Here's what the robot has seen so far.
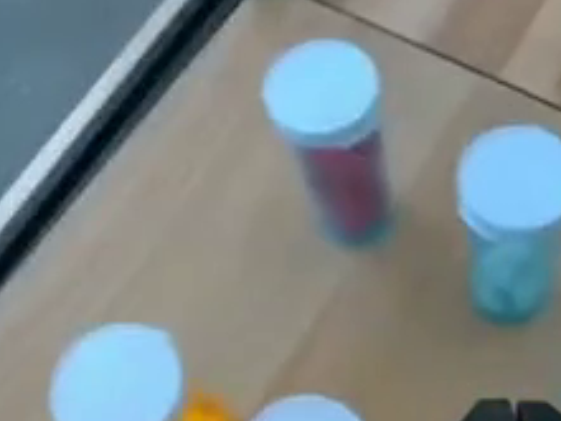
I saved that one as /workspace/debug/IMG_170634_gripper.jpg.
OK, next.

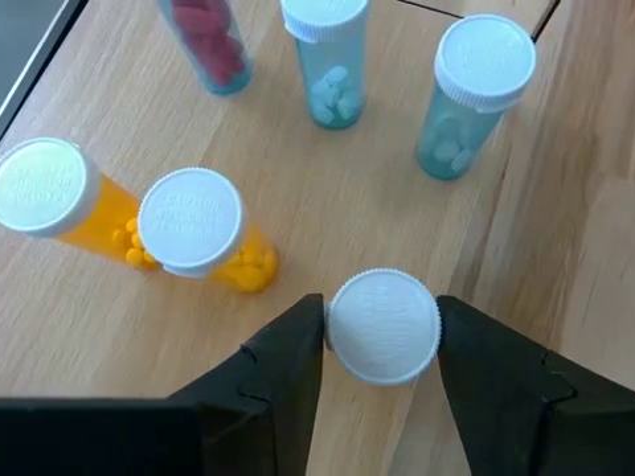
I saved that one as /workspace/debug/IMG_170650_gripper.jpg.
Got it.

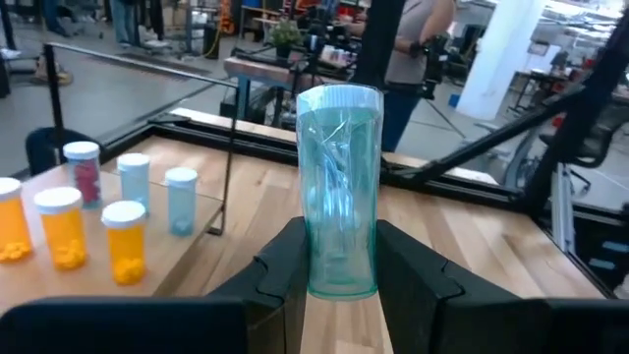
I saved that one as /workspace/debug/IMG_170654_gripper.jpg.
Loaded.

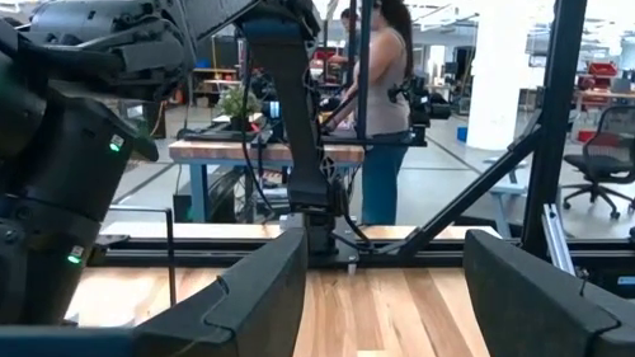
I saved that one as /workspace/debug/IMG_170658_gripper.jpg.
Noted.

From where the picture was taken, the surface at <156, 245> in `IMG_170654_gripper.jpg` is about 283 mm away.
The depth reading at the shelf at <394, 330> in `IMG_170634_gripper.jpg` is 222 mm.
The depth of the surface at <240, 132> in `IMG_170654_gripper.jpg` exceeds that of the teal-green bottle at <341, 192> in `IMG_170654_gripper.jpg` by 553 mm.
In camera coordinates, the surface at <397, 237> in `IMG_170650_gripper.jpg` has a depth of 160 mm.
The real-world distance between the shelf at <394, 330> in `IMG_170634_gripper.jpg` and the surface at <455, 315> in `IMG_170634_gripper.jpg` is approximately 17 mm.
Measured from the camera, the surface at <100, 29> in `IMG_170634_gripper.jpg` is 1451 mm away.
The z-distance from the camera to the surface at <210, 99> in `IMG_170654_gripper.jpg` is 3509 mm.
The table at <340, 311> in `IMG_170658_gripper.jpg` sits 542 mm from the camera.
